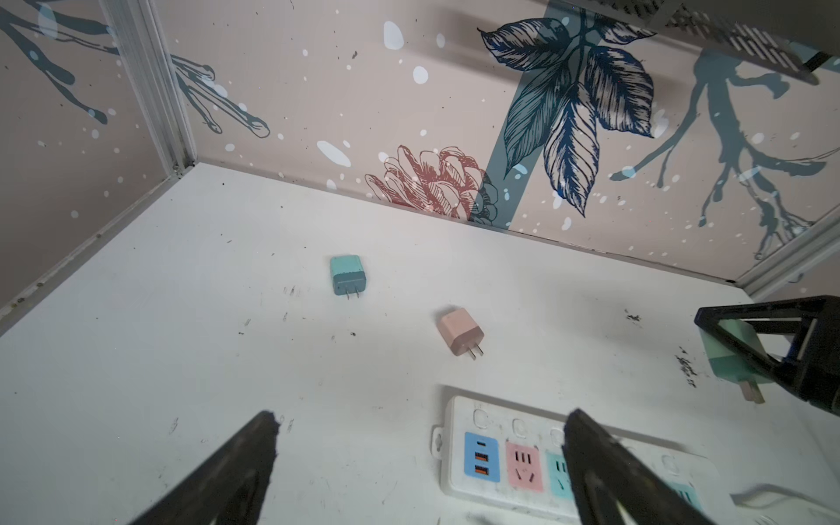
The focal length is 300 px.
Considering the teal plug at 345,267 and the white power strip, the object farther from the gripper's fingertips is the teal plug.
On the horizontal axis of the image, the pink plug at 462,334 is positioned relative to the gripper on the right.
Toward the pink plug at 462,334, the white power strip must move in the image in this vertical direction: up.
